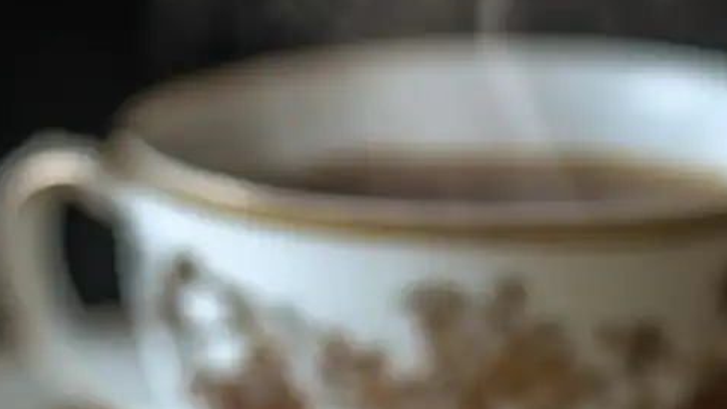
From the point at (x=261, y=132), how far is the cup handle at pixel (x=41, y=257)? 3.9 centimeters.
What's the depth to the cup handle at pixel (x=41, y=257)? 55.1 centimeters.
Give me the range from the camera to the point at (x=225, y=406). 52.4 centimeters.
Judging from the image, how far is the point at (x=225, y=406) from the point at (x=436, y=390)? 3.5 centimeters.
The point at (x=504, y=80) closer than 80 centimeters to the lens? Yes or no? Yes.
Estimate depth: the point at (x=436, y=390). 50.3 centimeters.
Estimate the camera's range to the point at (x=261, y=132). 55.2 centimeters.
